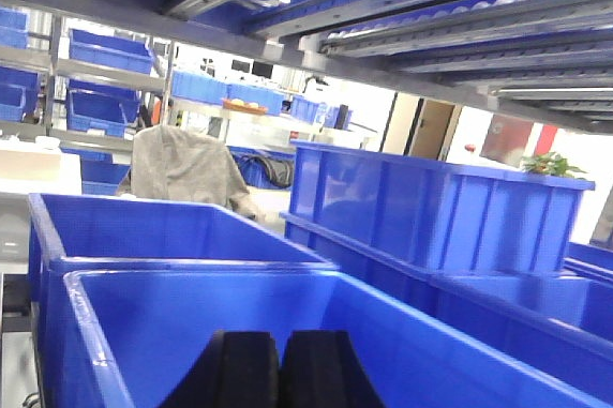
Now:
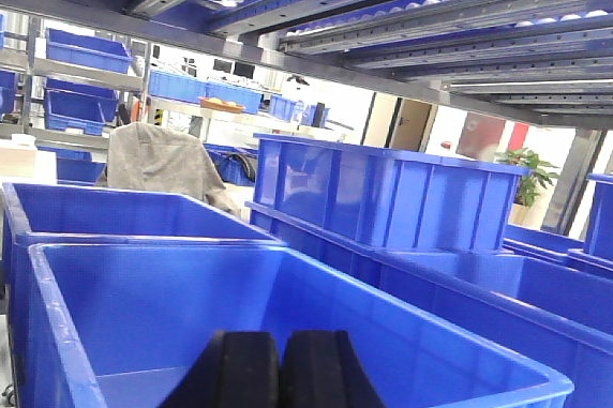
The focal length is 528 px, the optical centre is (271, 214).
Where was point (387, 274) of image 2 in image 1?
[448, 303]
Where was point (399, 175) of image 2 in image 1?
[459, 190]
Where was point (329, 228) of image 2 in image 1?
[376, 246]
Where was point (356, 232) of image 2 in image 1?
[408, 252]
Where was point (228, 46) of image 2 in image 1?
[268, 49]
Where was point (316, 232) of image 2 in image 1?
[362, 250]
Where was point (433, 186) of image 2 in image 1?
[495, 203]
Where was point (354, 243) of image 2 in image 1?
[406, 265]
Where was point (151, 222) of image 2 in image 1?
[183, 234]
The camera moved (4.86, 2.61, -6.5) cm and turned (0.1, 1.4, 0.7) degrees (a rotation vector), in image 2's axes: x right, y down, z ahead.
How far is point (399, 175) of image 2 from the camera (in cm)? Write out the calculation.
In image 1: (459, 190)
Lens distortion: small
Corrected for the turn = (459, 190) rotated by (-0.1, -1.4, -0.7) degrees = (444, 189)
Shift in x = 444 - 399 = 45 px
Pixels from centre = 444 - 271 = 173 px
Depth = (focal length * move right - pixels from centre * move ahead) / shift = (528 * 4.86 - 173 * (-6.5)) / 45 = (2566.08 - (-1124.5)) / 45 = 3690.58 / 45 = 82.0 cm
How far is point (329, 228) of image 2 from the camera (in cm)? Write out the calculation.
In image 1: (376, 246)
Lens distortion: small
Corrected for the turn = (376, 246) rotated by (-0.1, -1.4, -0.7) degrees = (363, 246)
Shift in x = 363 - 329 = 34 px
Pixels from centre = 363 - 271 = 92 px
Depth = (focal length * move right - pixels from centre * move ahead) / shift = (528 * 4.86 - 92 * (-6.5)) / 34 = (2566.08 - (-598)) / 34 = 3164.08 / 34 = 93.1 cm
